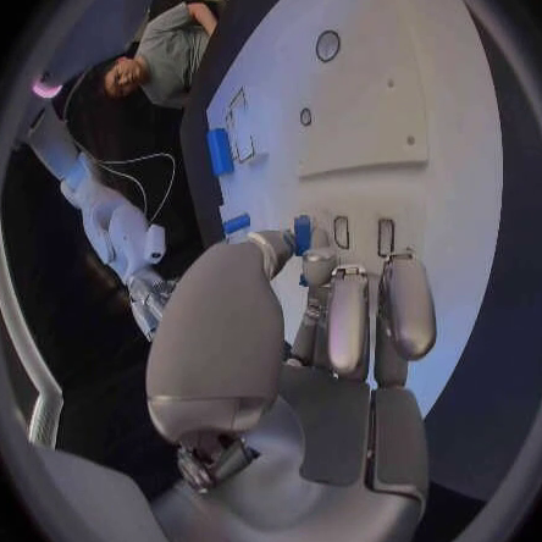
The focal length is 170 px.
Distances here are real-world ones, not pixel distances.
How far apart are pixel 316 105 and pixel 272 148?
6.9cm

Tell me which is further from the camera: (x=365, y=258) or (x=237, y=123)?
(x=237, y=123)

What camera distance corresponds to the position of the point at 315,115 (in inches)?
4.19

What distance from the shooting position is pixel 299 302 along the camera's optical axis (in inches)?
8.95

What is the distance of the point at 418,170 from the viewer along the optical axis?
0.230 feet

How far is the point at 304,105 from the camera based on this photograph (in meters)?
0.110

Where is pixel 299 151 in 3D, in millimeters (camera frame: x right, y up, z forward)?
(25, 86, 133)

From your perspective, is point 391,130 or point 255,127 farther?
point 255,127

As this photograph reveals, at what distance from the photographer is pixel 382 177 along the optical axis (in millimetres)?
92

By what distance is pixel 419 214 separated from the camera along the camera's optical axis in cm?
7.6

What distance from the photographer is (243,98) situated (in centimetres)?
14.8

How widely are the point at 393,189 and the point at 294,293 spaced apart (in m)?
0.166

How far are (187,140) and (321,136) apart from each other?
0.474 meters

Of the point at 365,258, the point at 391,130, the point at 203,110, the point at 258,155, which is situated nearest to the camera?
the point at 391,130

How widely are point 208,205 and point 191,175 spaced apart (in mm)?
148

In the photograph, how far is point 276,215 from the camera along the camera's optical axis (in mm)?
194

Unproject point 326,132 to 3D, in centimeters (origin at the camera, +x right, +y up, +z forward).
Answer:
(4.2, 8.6, 10.6)

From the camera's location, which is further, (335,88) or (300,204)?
(300,204)

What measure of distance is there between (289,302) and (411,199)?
196 millimetres

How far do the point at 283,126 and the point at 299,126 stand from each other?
0.071 feet

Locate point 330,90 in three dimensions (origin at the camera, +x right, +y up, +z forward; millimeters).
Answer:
(42, 107, 89)

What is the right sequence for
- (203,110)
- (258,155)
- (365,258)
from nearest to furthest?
(365,258), (258,155), (203,110)

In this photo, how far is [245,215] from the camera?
0.230 m
